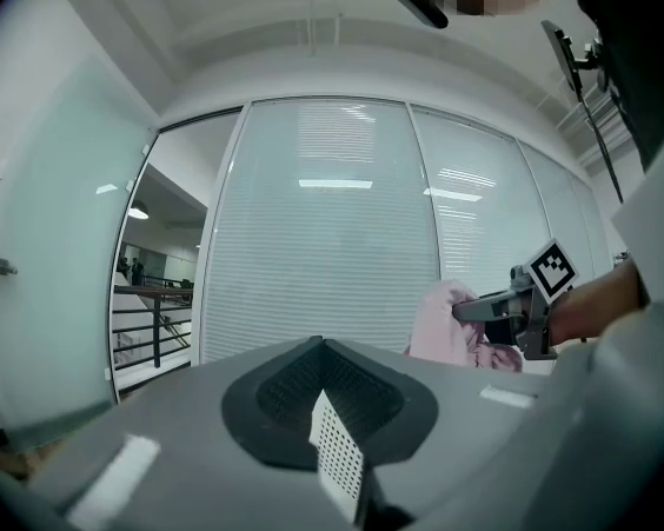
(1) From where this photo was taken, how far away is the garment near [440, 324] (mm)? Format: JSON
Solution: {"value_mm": 236}
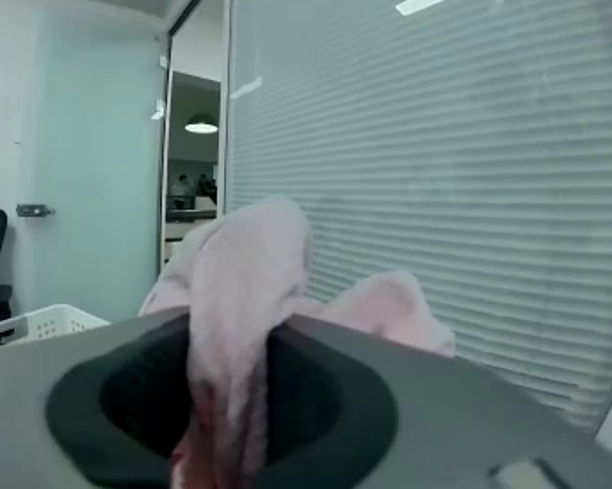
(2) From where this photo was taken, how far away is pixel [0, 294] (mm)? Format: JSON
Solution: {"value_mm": 794}
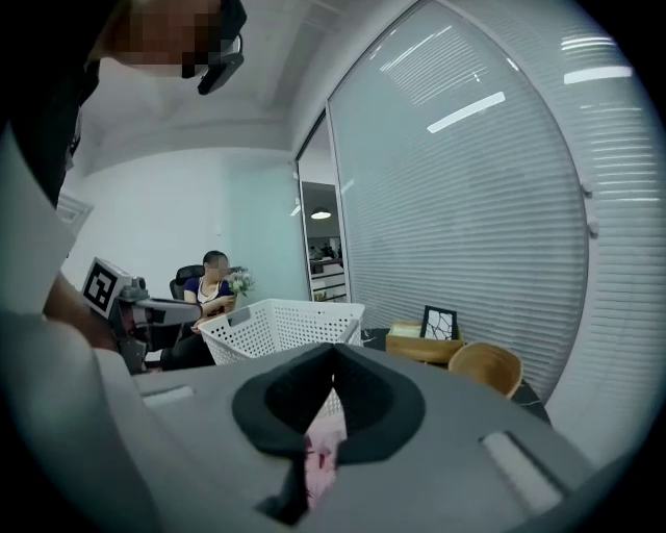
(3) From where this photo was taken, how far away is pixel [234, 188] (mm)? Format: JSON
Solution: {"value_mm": 1505}
